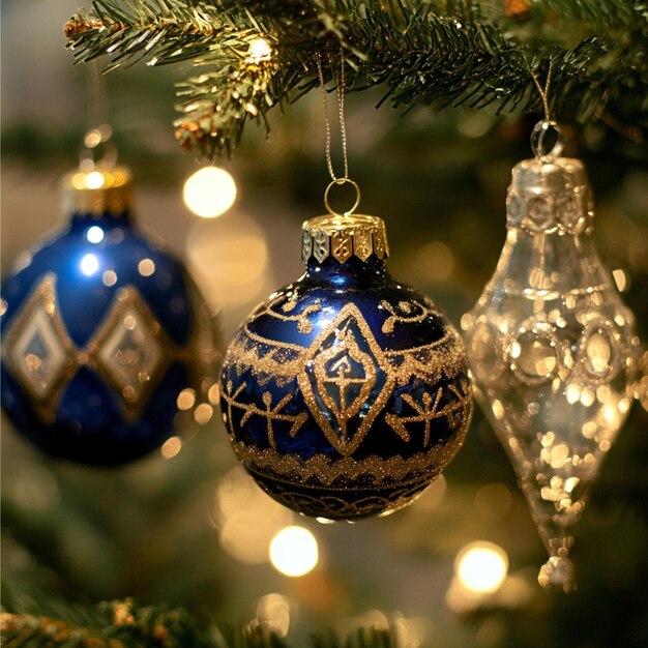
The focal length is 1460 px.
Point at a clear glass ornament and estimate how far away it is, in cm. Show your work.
Location: (553, 350)
Opposite edges: (545, 122), (565, 590)
Apparent size = sqrt((565 - 545)^2 + (590 - 122)^2) = 468 px
Actual size ≈ 11.7 cm
Distance from the camera = focal length * actual size / apparent size = 1460 * 11.7 / 468 = 36.5 cm
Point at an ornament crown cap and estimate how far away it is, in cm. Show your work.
Location: (344, 237)
Opposite edges: (302, 239), (386, 236)
Apparent size = sqrt((386 - 302)^2 + (239 - 236)^2) = 84 px
Actual size ≈ 2.0 cm
Distance from the camera = focal length * actual size / apparent size = 1460 * 2.0 / 84 = 34.8 cm
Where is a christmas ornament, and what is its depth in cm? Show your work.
Location: (345, 375)
Opposite edges: (341, 48), (349, 516)
Apparent size = sqrt((349 - 341)^2 + (516 - 48)^2) = 468 px
Actual size ≈ 10.9 cm
Distance from the camera = focal length * actual size / apparent size = 1460 * 10.9 / 468 = 34.0 cm
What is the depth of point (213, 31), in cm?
33.5
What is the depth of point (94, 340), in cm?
41.8
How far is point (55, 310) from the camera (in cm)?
41.8
